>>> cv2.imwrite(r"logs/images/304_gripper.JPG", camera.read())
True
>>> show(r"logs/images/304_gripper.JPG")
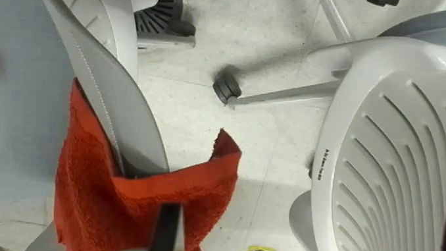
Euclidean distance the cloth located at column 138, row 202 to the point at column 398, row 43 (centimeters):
40.7
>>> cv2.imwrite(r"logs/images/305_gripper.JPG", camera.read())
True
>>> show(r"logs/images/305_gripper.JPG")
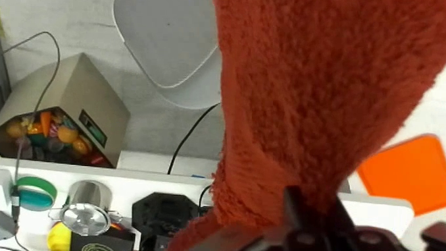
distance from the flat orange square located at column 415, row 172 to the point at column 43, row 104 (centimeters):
125.0
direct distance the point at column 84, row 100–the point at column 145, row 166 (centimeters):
43.4
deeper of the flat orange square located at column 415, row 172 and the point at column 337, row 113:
flat orange square located at column 415, row 172
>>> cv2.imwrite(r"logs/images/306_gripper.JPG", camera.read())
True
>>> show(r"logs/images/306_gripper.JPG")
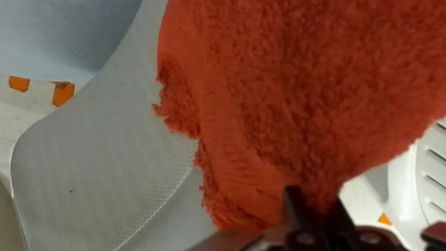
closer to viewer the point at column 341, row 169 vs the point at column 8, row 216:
point at column 341, row 169
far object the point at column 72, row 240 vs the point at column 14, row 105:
point at column 14, row 105
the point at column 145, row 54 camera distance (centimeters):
46.9
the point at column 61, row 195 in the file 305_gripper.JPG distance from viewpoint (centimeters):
99.6
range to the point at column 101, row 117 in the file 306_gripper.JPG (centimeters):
47.4
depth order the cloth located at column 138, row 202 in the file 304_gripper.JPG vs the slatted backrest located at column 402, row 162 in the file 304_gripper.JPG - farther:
slatted backrest
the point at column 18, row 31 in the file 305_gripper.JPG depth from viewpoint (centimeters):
149.7
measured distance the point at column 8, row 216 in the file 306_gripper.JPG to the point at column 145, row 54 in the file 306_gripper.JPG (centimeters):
104.8
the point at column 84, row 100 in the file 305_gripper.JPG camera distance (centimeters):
143.6
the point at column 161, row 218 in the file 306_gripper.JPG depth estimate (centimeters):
34.1
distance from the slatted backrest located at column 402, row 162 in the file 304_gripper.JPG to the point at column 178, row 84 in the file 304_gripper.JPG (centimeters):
79.6
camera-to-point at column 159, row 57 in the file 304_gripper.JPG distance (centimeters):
124.9
